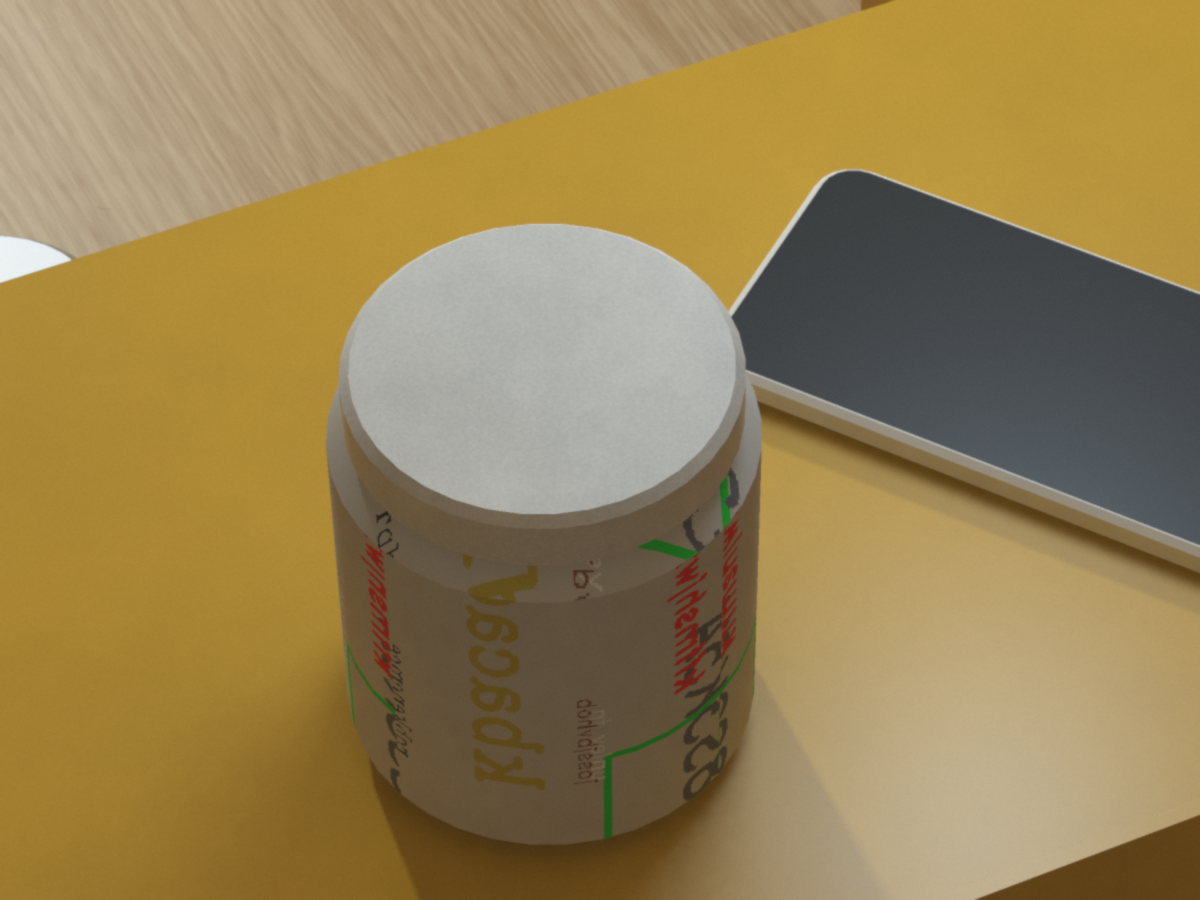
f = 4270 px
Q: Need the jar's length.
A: 5.0 inches
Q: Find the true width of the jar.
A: 3.3 inches
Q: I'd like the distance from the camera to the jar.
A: 31.7 inches
